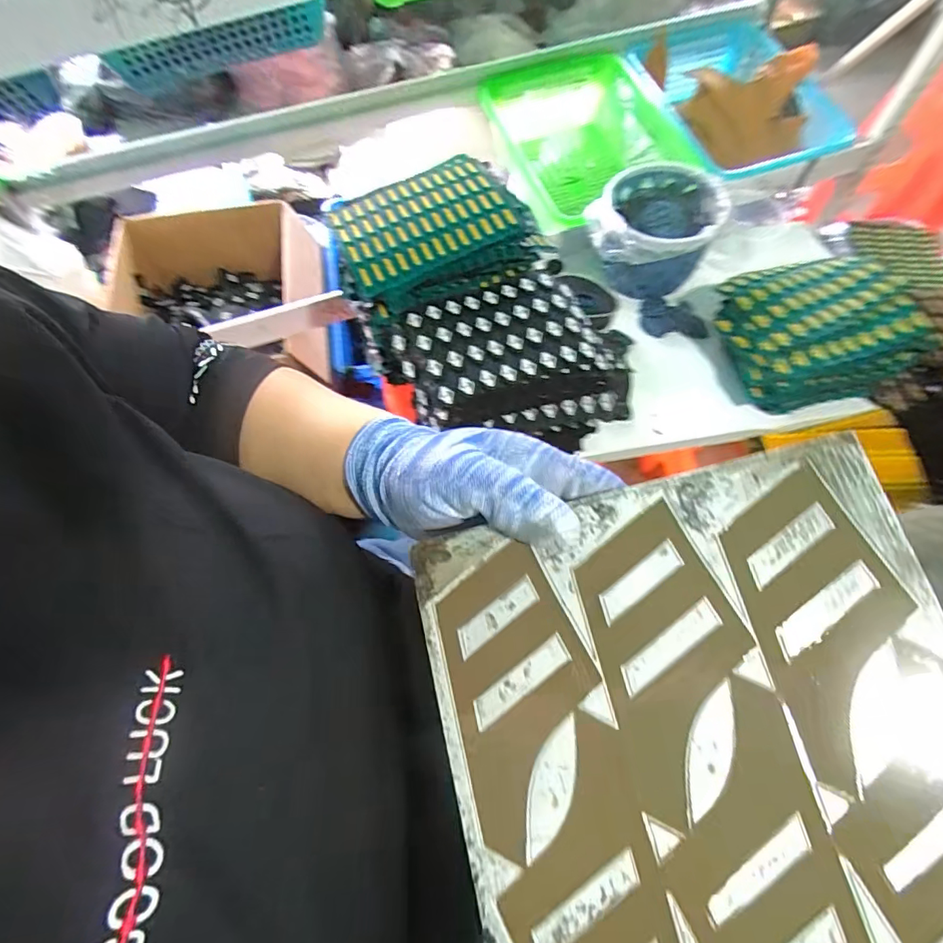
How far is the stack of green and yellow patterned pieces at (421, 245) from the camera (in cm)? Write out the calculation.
Opposite edges: (342, 283), (529, 208)
True span ≈ 23.9 cm
Span in the image = sqrt((529 - 342)^2 + (283 - 208)^2) = 201 px
Focal length ≈ 500 px
Distance from the camera = focal length * true span / span in the image = 500 * 23.9 / 201 = 59.5 cm
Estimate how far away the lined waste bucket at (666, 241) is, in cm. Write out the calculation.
Opposite edges: (583, 215), (729, 215)
True span ≈ 21.8 cm
Span in the image = 729 - 583 = 146 px
Distance from the camera = focal length * true span / span in the image = 500 * 21.8 / 146 = 74.7 cm
